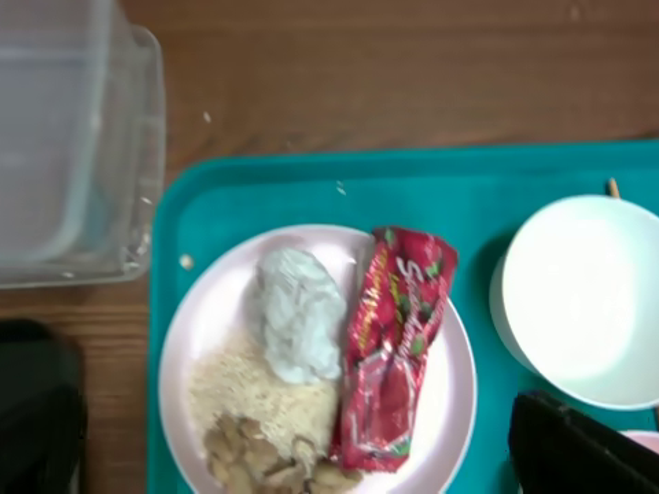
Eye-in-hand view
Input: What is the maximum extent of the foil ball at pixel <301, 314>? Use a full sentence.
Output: Measured along its longest side, the foil ball at pixel <301, 314> is about 7.9 centimeters.
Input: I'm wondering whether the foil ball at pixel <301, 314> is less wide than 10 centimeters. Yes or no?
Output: Yes
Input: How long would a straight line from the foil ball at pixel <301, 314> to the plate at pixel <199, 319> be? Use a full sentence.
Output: The segment joining the foil ball at pixel <301, 314> and the plate at pixel <199, 319> has a length of 6.6 centimeters.
